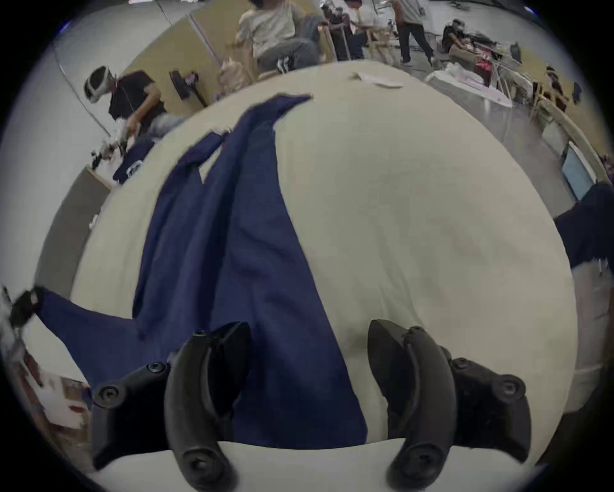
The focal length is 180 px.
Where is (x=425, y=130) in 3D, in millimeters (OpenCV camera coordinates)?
(131, -128, 146)

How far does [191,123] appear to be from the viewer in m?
0.50

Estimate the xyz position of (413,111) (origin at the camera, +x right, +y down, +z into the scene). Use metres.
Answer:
(0.136, -0.172, 0.165)

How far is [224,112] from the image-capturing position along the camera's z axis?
0.37m

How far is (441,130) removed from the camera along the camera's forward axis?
0.14 metres

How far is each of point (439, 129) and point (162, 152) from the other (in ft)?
2.45

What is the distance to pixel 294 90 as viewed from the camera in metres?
0.30

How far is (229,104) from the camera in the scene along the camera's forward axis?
16.12 inches

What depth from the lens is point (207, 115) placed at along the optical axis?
450 millimetres

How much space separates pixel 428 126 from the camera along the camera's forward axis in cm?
14.8

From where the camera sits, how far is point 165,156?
0.39m

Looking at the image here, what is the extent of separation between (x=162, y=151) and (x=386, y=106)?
28.26 inches

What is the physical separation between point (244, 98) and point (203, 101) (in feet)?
4.81

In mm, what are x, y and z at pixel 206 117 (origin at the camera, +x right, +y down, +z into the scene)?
(-321, -411, 429)

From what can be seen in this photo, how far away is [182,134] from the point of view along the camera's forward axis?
1.480 feet
